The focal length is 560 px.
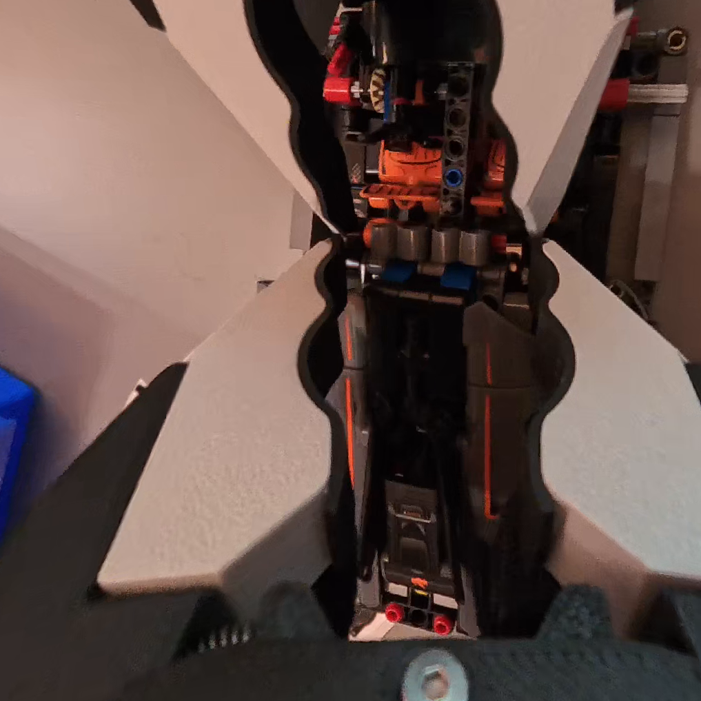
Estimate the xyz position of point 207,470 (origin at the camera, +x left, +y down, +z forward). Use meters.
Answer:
(0.018, 0.015, 0.080)

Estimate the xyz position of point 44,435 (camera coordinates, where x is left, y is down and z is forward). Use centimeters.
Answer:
(13.9, 3.7, 29.4)

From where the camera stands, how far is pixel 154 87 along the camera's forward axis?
21.9cm

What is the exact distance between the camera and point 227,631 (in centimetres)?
7.1

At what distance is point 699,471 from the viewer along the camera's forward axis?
0.224ft

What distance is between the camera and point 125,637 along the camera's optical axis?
64 mm

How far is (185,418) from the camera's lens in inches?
3.45

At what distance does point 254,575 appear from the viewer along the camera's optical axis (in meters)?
0.07

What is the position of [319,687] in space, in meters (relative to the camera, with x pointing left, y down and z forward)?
(0.002, 0.029, 0.053)

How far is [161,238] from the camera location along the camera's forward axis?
23.7 cm

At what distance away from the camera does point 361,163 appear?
0.542ft

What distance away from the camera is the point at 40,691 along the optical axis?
61 millimetres
